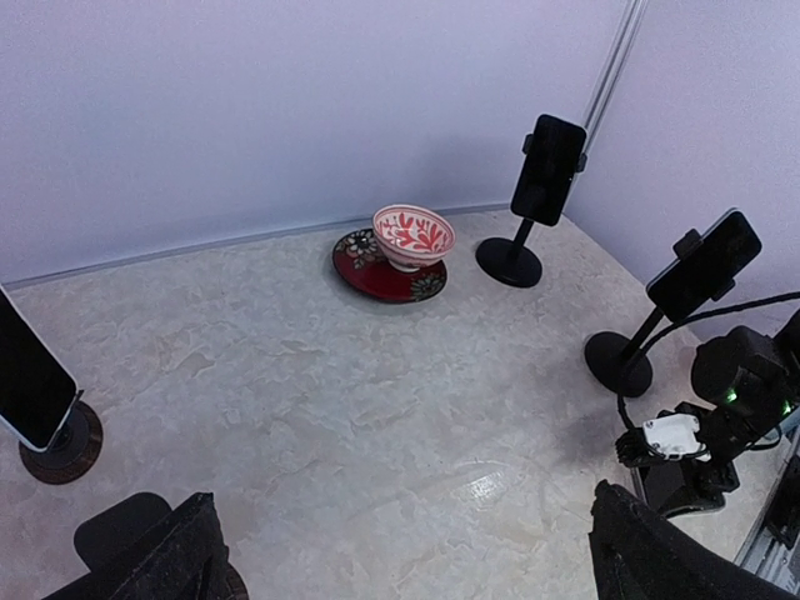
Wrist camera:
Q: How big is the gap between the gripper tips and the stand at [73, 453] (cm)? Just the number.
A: 37.8
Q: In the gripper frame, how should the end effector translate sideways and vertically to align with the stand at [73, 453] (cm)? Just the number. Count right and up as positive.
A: (-29.9, -17.2)
